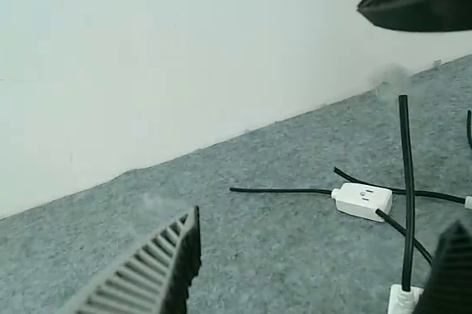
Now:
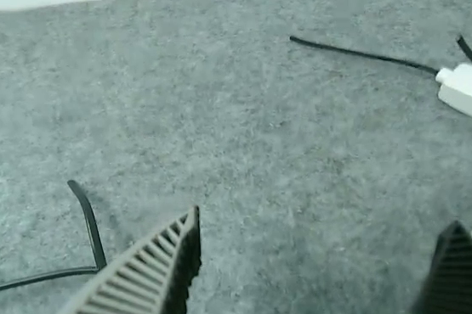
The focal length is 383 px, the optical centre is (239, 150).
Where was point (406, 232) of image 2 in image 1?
[335, 312]
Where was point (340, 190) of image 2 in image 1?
[286, 294]
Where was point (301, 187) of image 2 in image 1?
[258, 299]
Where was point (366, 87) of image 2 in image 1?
[289, 214]
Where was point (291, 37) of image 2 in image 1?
[230, 188]
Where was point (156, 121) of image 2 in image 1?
hidden
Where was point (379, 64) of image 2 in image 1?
[295, 194]
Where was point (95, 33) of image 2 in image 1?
[81, 219]
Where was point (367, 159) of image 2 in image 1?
[300, 266]
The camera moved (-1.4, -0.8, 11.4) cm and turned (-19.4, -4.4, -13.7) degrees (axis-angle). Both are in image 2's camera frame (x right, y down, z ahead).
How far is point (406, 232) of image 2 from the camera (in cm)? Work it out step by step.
Match in image 1: (335, 312)
Lens distortion: small
Corrected for the turn = (335, 312) rotated by (19.4, 4.4, 13.7) degrees = (333, 196)
Shift in x = 333 - 406 = -73 px
Pixels from centre = 333 - 239 = 94 px
Depth = (focal length × move right - pixels from centre × move ahead) / shift = (383 × (-1.4) - 94 × 11.4) / (-73) = (-536.2 - 1071.6) / (-73) = -1607.8 / (-73) = 22.0 cm
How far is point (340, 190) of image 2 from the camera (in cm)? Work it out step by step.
Match in image 1: (286, 294)
Lens distortion: small
Corrected for the turn = (286, 294) rotated by (19.4, 4.4, 13.7) degrees = (293, 170)
Shift in x = 293 - 340 = -47 px
Pixels from centre = 293 - 239 = 54 px
Depth = (focal length × move right - pixels from centre × move ahead) / shift = (383 × (-1.4) - 54 × 11.4) / (-47) = (-536.2 - 615.6) / (-47) = -1151.8 / (-47) = 24.5 cm
